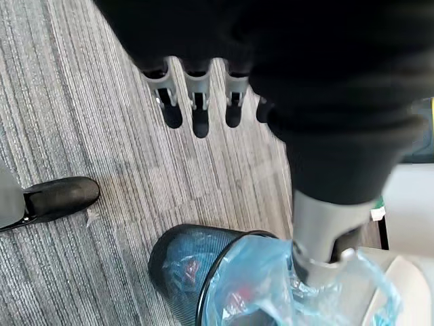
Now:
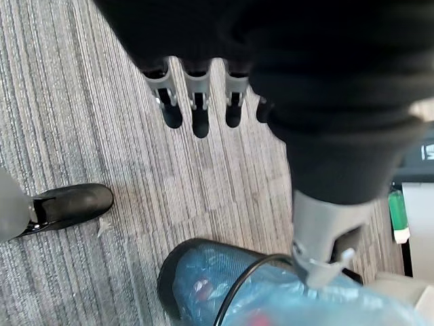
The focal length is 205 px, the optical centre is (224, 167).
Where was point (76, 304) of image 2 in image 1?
[71, 290]
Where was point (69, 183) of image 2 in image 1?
[54, 177]
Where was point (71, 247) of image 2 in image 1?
[61, 238]
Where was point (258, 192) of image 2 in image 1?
[241, 179]
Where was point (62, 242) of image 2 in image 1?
[52, 234]
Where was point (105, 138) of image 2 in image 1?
[87, 132]
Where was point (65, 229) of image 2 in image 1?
[54, 221]
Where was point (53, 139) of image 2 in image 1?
[35, 135]
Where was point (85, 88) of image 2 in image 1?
[63, 83]
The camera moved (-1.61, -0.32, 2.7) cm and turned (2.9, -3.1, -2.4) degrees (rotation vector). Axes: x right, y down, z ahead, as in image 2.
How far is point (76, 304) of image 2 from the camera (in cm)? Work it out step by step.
Same point in image 1: (71, 290)
Lens distortion: small
With the camera's turn undone = (71, 290) rotated by (-2.9, 3.1, 2.4) degrees = (78, 293)
Disparity in y = 293 - 304 = -11 px
Pixels from centre = 293 - 167 = 126 px
Depth = (focal length × move down - pixels from centre × move ahead) / disparity = (205 × (-0.32) - 126 × 2.7) / (-11) = (-65.6 - 340.2) / (-11) = -405.8 / (-11) = 36.9 cm
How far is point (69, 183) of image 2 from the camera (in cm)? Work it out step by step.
Same point in image 1: (54, 177)
Lens distortion: small
With the camera's turn undone = (54, 177) rotated by (-2.9, 3.1, 2.4) degrees = (71, 180)
Disparity in y = 180 - 183 = -3 px, too small to triangulate
Depth by eye ≈ 36.9 cm
